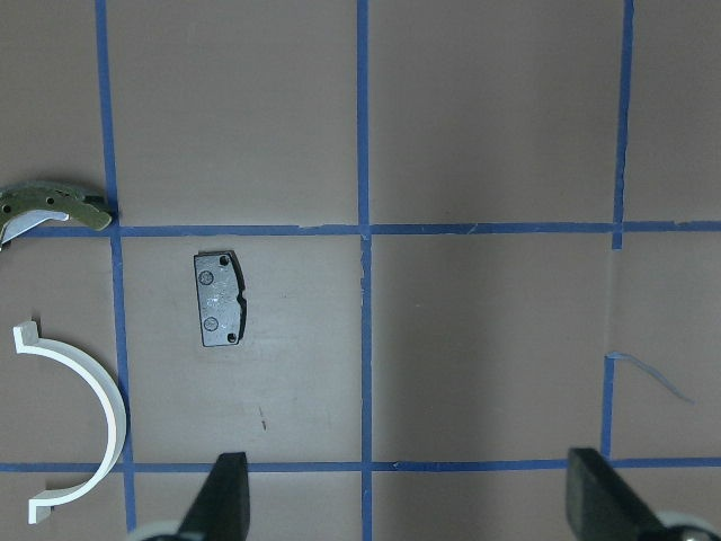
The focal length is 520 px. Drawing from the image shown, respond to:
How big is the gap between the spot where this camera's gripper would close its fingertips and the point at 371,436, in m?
0.380

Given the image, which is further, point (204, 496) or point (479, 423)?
point (479, 423)

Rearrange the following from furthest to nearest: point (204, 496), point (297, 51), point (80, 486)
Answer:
point (80, 486), point (297, 51), point (204, 496)

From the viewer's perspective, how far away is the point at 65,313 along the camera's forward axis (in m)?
0.510

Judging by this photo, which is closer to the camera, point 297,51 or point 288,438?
point 297,51

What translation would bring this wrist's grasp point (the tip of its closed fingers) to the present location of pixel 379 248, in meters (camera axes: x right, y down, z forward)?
(0.003, -0.081, 0.343)

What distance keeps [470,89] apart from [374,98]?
3.51 inches

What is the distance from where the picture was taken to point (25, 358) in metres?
0.515

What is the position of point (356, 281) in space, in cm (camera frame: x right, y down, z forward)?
(-0.7, 0.8, 50.6)

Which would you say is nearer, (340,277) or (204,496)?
(204,496)

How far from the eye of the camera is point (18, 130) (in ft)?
1.606

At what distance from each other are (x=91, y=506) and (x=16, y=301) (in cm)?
22.1

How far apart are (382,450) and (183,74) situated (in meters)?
0.409

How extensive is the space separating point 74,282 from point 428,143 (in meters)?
0.366

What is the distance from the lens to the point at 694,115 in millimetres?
488

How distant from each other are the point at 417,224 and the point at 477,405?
0.621 ft

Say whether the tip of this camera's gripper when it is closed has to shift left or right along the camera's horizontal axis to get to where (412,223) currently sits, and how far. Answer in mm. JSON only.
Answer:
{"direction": "right", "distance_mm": 35}

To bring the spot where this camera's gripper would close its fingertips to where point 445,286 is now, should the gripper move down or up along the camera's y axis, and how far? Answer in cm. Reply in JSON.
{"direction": "up", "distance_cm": 4.4}

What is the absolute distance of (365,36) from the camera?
48.0 cm

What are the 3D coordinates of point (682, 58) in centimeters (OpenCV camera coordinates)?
(29.5, -19.9, 48.2)

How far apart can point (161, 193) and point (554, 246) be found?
37.9cm

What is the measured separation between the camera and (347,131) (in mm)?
490

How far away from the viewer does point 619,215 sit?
0.499m

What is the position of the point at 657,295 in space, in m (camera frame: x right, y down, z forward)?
(0.286, 0.023, 0.508)

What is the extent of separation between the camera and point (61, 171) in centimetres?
49.4

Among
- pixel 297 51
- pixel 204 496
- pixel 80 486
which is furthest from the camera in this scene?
pixel 80 486

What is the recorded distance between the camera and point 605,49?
48.1 cm
